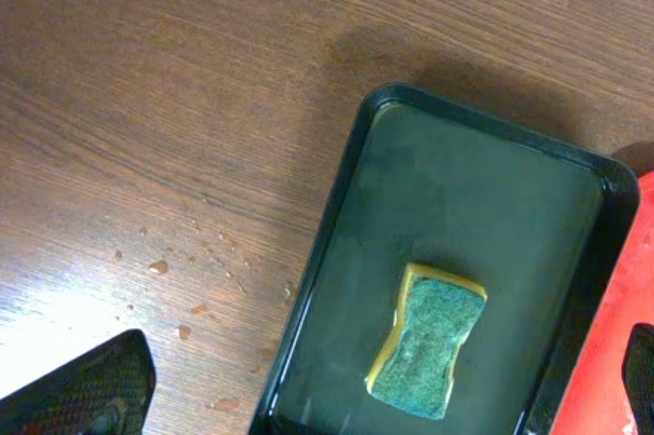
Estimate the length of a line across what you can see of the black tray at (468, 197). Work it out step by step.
True span ≈ 19.2 cm
Edge pixels: (310, 260), (578, 352)
Apparent span = sqrt((578 - 310)^2 + (352 - 260)^2) = 283 px
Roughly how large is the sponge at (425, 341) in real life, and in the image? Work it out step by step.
True span ≈ 9.8 cm
Edge pixels: (401, 409), (450, 274)
Apparent span = sqrt((450 - 401)^2 + (409 - 274)^2) = 144 px
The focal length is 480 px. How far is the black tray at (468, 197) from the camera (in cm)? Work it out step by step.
Depth = focal length * true span / apparent span = 480 * 19.2 / 283 = 32.6 cm
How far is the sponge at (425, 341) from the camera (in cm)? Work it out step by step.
Depth = focal length * true span / apparent span = 480 * 9.8 / 144 = 32.7 cm
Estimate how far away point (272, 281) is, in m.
0.35
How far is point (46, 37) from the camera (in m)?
0.34
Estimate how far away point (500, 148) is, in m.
0.34
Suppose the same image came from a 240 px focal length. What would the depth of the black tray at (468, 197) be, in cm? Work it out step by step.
Depth = focal length * true span / apparent span = 240 * 19.2 / 283 = 16.3 cm
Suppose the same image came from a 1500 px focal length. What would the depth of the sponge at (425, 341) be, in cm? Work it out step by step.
Depth = focal length * true span / apparent span = 1500 * 9.8 / 144 = 102.1 cm
